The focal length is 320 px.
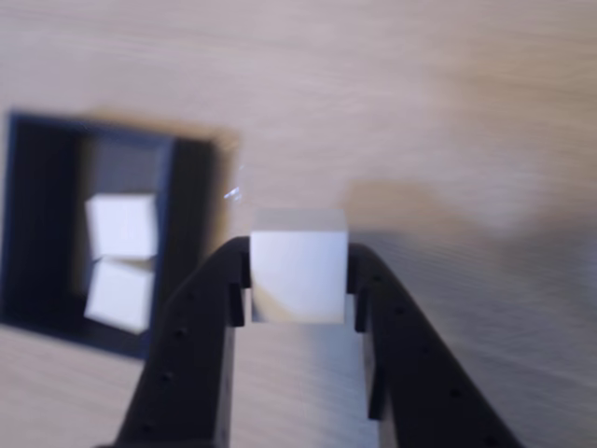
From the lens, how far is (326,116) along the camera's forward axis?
0.606 feet

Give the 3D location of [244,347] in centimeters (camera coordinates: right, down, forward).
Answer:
(-3.2, 7.3, 20.0)

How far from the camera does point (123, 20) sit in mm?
206

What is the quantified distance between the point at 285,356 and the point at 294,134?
0.432ft

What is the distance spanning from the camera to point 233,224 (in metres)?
0.200

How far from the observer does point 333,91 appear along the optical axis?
18.3 cm

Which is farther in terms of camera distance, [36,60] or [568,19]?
[36,60]

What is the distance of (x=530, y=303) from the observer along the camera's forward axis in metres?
0.169

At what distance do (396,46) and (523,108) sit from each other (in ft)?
0.239

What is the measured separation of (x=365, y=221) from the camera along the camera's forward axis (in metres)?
0.183

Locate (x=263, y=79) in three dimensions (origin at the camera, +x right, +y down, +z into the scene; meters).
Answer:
(-0.020, -0.088, 0.191)

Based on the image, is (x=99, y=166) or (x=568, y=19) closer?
(x=568, y=19)

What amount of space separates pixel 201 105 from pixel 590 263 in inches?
9.10

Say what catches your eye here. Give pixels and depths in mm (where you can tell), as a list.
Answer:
- black box (25, 224)
- wooden table (447, 104): 171 mm

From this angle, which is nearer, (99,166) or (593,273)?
(593,273)

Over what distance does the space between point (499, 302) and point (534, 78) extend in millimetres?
117

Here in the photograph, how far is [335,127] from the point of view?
18.4cm

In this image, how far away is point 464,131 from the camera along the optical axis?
17.1 centimetres
